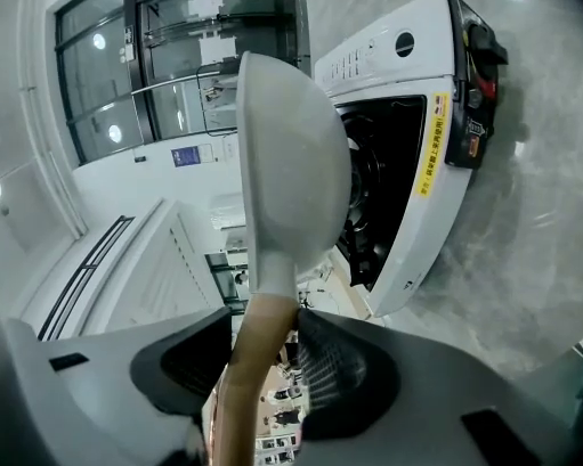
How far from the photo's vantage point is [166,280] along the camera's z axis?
2421 mm

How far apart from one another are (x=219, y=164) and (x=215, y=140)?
0.37 meters

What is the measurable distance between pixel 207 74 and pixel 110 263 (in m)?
2.75

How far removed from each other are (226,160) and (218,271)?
2861mm

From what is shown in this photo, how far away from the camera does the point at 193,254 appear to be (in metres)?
3.22

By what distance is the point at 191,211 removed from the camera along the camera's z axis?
2.71m

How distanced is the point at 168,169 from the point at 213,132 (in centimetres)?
94.1

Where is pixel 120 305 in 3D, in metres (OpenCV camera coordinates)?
(-1.587, 0.722, 1.095)

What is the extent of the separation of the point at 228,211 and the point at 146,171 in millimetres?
1551

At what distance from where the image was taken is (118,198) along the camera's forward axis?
2.16 metres

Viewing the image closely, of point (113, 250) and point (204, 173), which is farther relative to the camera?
point (204, 173)

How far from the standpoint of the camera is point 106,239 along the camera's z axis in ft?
6.19

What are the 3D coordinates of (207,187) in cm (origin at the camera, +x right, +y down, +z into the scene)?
(-136.5, -75.1, 254.6)

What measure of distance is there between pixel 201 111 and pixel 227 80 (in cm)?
75.5

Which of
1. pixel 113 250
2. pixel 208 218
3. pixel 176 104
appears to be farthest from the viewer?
pixel 208 218

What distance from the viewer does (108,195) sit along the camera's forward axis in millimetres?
2066

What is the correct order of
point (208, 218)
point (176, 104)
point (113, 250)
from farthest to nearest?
1. point (208, 218)
2. point (176, 104)
3. point (113, 250)

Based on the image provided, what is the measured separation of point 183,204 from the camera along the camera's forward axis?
102.50 inches

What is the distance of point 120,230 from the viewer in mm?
2103

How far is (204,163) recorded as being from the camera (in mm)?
2315

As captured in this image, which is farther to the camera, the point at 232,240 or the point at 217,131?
the point at 232,240

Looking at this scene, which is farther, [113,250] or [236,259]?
[236,259]

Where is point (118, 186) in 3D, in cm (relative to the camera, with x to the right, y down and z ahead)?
(-297.6, -81.4, 205.0)
